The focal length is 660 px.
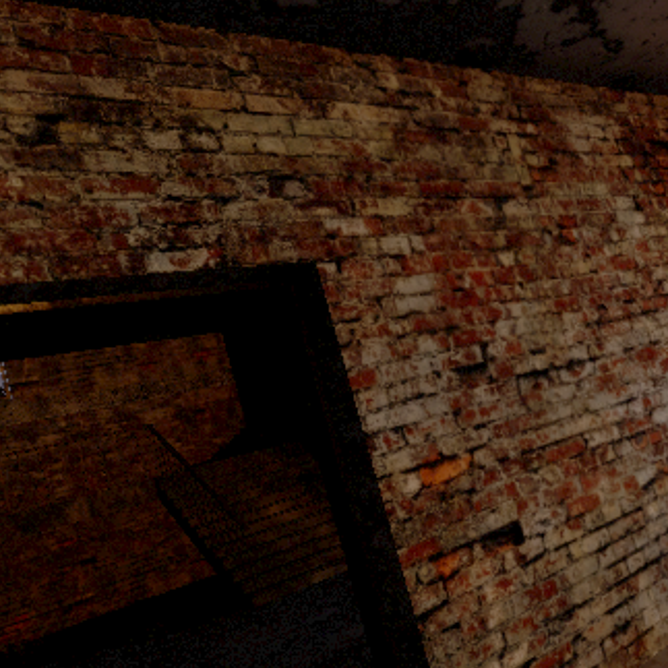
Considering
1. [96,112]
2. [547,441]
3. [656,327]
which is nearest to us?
[96,112]

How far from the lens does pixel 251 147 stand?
9.11ft

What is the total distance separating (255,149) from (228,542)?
6.35 metres

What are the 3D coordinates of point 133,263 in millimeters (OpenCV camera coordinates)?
(-692, -228, 2363)

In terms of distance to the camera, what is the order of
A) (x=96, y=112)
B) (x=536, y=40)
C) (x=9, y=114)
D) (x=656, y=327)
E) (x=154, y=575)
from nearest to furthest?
(x=9, y=114)
(x=96, y=112)
(x=536, y=40)
(x=656, y=327)
(x=154, y=575)

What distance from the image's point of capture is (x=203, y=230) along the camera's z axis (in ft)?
8.36

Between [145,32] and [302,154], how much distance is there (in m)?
0.73

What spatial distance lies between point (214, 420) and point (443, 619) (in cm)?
971

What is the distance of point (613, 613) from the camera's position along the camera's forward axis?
3076 millimetres

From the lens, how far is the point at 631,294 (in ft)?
12.8

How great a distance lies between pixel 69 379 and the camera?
35.6 feet

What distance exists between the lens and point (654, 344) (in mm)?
3889

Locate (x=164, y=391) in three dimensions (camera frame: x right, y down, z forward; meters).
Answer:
(-2.95, 1.08, 11.61)

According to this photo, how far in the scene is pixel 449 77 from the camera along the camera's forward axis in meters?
3.57

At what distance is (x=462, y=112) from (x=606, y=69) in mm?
1237

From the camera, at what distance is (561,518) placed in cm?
308

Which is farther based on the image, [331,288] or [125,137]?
[331,288]

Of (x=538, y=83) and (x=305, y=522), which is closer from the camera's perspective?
(x=538, y=83)

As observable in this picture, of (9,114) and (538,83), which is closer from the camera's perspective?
(9,114)

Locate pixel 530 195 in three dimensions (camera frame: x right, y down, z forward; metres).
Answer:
(1.07, -0.72, 3.66)

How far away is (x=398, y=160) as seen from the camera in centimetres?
320

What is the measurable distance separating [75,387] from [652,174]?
30.3 feet

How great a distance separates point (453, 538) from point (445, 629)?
37cm
